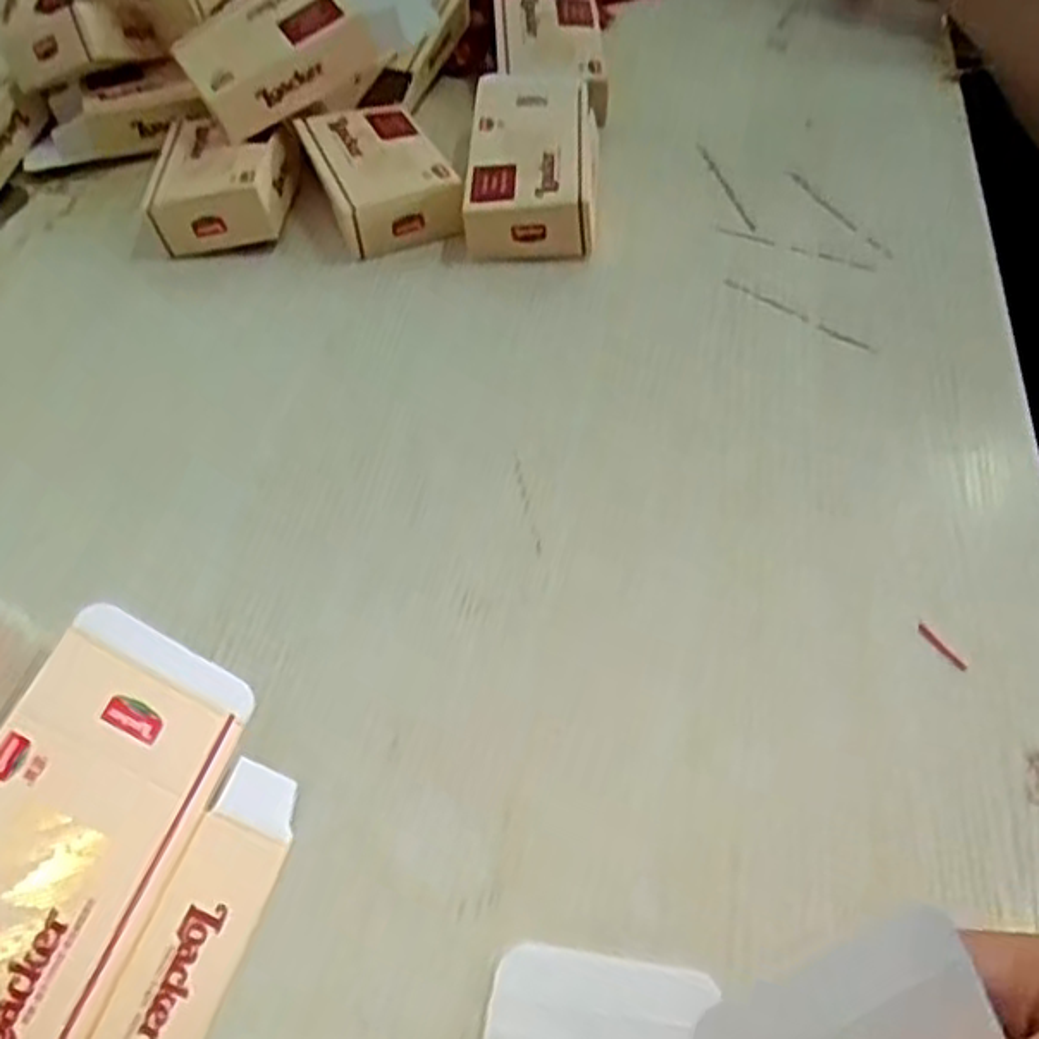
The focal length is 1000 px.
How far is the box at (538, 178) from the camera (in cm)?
59.3
